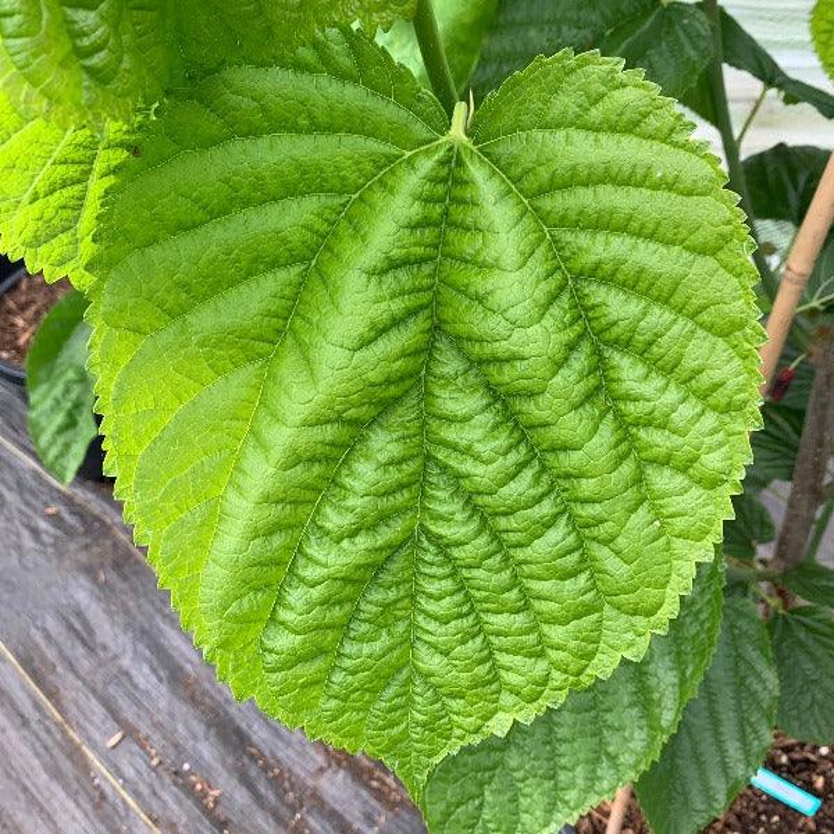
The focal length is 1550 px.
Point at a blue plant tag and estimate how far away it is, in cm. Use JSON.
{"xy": [786, 792], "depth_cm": 118.6}
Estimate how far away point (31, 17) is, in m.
0.628
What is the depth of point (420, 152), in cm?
72.5
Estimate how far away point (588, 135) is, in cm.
71.8
